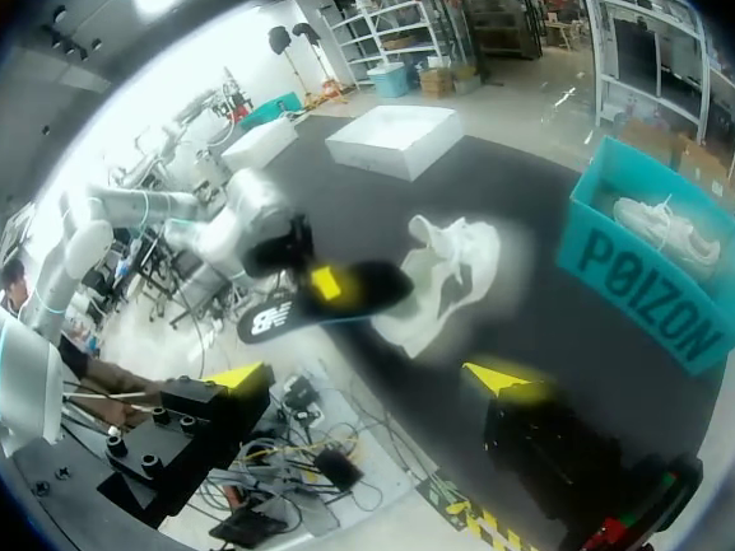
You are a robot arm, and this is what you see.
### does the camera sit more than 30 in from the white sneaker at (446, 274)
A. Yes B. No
B

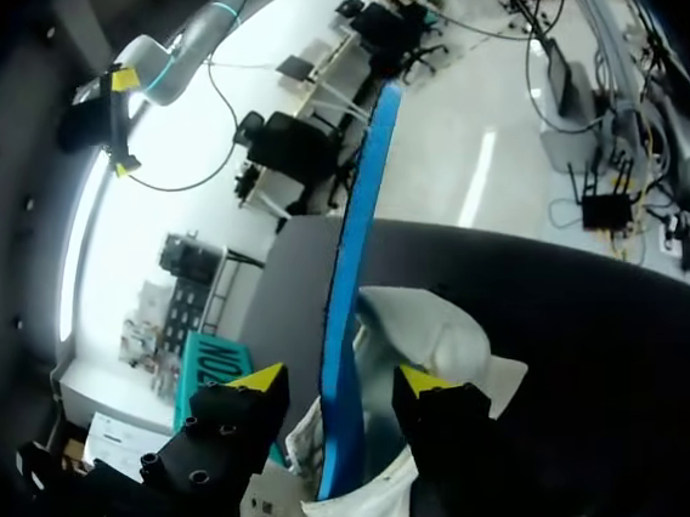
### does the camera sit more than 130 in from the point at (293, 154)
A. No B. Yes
A

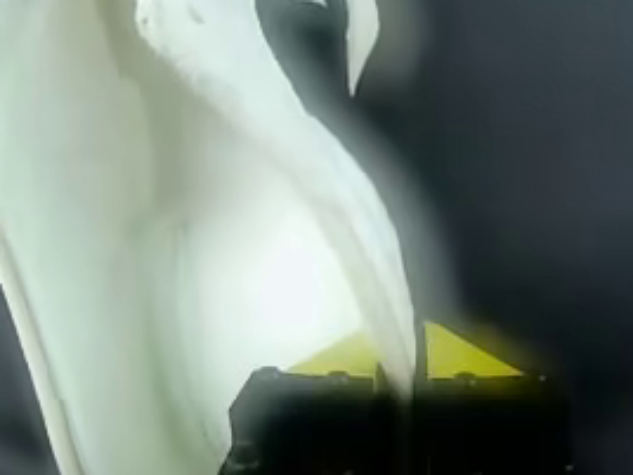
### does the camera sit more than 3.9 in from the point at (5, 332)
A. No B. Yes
B

